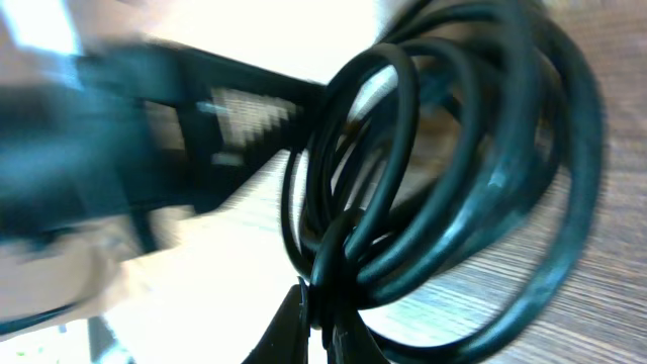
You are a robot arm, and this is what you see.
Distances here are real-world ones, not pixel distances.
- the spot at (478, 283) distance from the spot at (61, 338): 223.8 cm.
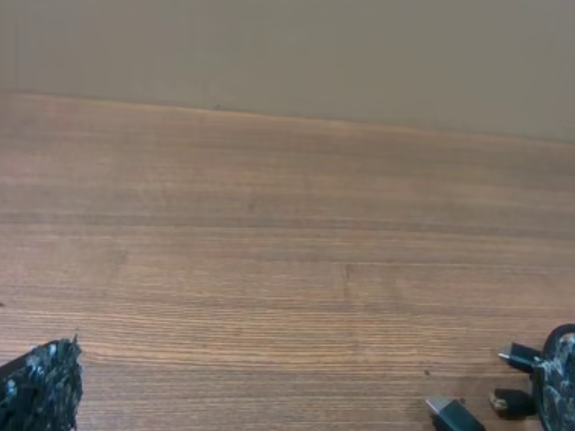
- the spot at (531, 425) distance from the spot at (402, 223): 20.0 cm.
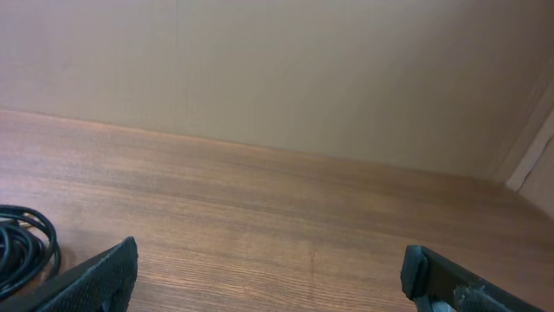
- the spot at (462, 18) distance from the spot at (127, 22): 63.7 cm.
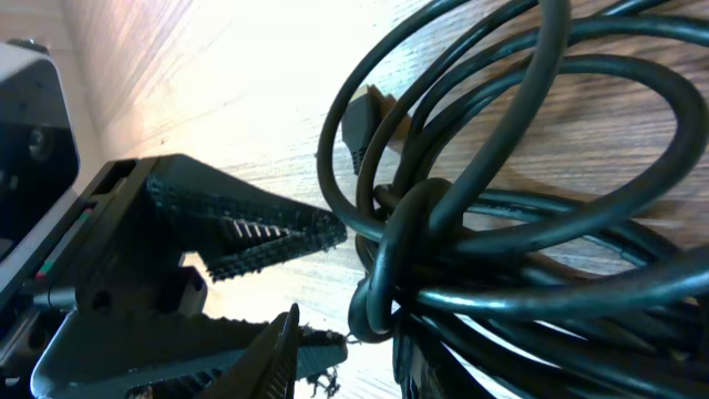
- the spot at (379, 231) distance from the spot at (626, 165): 8.9 cm.
